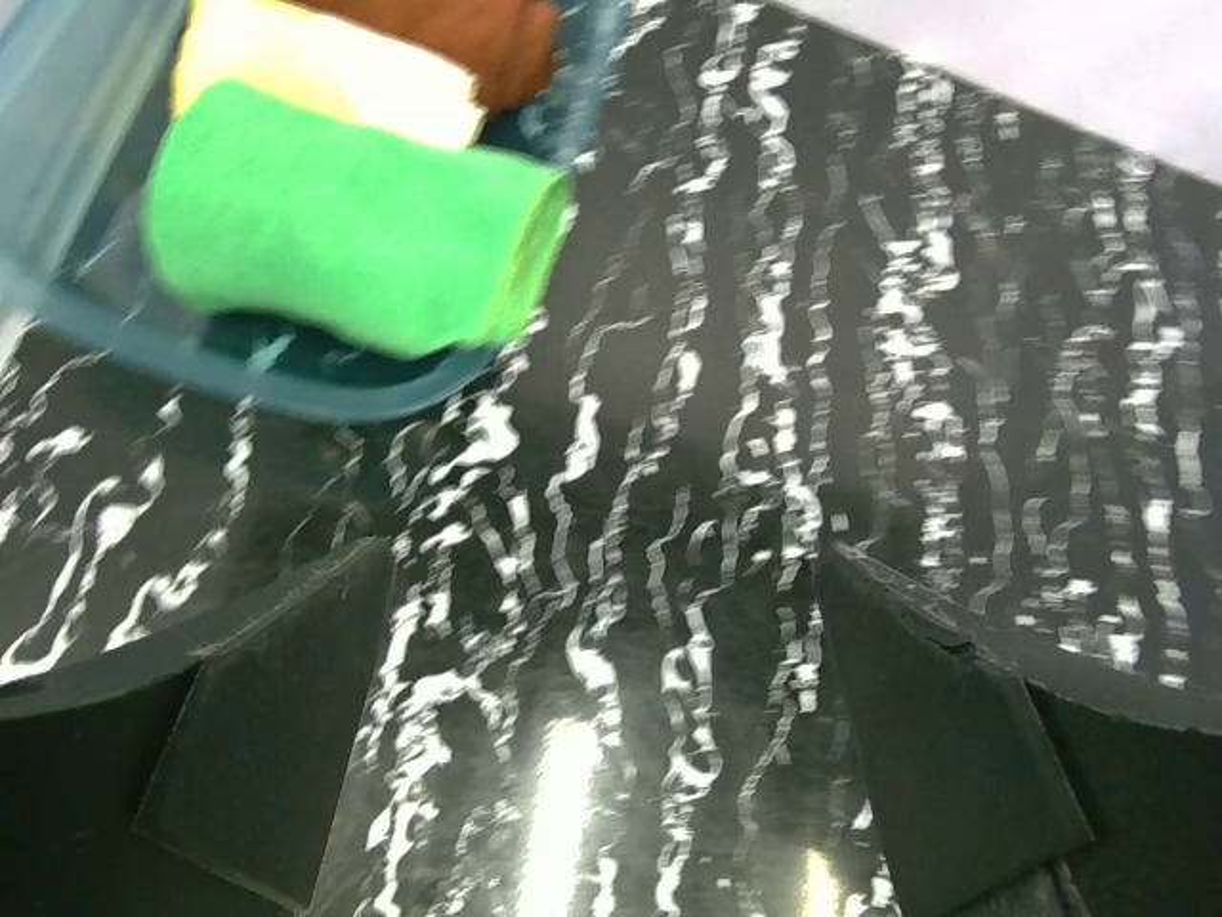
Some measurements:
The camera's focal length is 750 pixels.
The green towel at (384, 239) is approximately 92 mm in width.
The green towel at (384, 239) lies at roughly 320 mm from the camera.
The maximum extent of the green towel at (384, 239) is roughly 181 mm.
Measured from the camera, the yellow towel at (325, 65) is 381 mm away.
